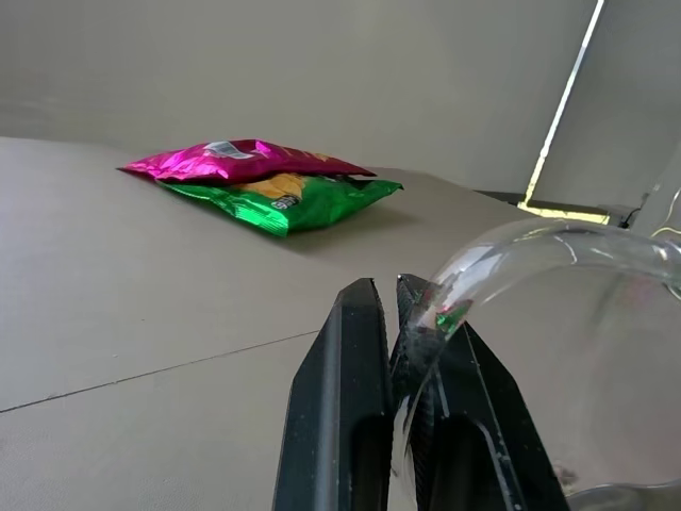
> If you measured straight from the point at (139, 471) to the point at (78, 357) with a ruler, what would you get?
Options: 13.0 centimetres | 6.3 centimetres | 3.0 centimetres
6.3 centimetres
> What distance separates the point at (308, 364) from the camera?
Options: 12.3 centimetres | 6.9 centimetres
6.9 centimetres
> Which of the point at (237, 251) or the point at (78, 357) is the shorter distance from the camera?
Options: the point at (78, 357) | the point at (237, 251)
the point at (78, 357)
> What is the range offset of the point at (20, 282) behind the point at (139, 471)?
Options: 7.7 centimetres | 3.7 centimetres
7.7 centimetres
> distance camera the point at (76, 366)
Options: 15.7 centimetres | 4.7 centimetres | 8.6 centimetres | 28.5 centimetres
15.7 centimetres
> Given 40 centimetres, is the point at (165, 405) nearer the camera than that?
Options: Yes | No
Yes
